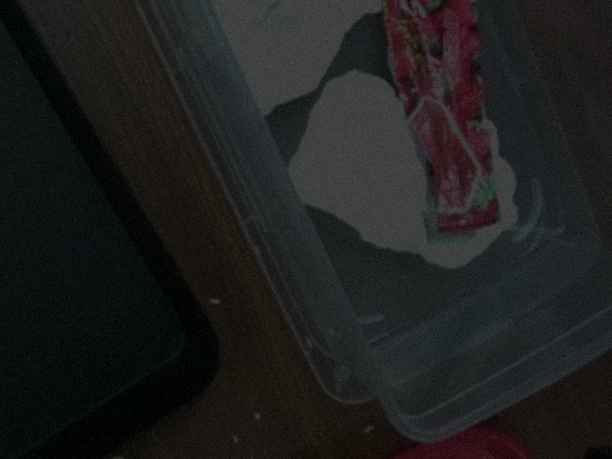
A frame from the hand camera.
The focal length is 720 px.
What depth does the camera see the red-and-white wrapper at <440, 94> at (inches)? 15.1 inches
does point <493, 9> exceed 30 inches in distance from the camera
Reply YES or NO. NO
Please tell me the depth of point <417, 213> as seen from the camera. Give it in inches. 15.1 inches
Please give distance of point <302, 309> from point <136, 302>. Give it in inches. 3.5 inches
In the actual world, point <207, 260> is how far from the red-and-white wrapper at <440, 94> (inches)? 5.9 inches
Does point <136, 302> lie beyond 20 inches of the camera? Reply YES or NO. NO
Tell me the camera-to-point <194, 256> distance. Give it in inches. 14.6 inches
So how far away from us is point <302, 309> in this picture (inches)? 15.4 inches
